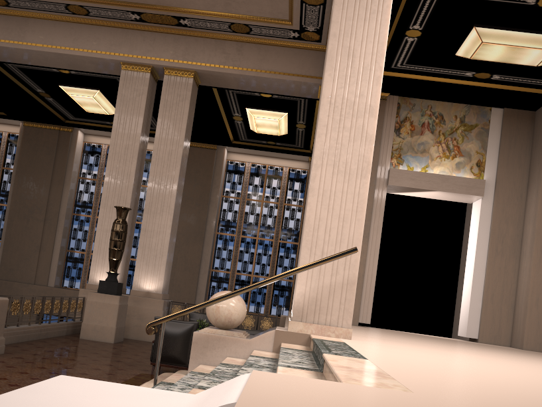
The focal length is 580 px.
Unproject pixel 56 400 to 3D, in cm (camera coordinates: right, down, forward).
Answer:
(-83, 76, 220)

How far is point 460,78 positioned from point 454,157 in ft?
5.87

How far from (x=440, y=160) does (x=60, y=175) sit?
13.4m

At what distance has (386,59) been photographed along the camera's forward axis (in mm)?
12405

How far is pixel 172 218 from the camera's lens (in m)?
13.5

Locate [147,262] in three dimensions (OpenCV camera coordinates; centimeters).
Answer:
(-284, 136, 1336)

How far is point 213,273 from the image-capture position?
20.6m

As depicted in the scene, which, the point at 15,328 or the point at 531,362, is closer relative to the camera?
the point at 531,362

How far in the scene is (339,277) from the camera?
679 centimetres

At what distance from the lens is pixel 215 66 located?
13894mm

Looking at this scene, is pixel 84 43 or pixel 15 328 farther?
pixel 84 43

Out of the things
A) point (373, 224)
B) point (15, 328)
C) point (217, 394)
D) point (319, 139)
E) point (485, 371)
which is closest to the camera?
point (217, 394)

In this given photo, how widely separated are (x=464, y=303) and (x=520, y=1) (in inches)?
264

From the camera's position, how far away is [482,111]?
13.8 meters

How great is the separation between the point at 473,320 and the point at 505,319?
70 cm

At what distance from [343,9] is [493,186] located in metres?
7.68

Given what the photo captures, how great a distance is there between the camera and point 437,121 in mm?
13759

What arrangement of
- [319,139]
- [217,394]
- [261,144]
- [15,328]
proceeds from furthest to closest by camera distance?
[261,144]
[15,328]
[319,139]
[217,394]

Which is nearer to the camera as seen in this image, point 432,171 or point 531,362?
point 531,362

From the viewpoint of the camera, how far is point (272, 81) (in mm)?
14062

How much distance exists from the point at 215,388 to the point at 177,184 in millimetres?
11302

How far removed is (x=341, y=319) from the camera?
6711mm

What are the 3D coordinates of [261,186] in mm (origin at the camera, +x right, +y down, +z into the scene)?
(-334, -582, 21067)
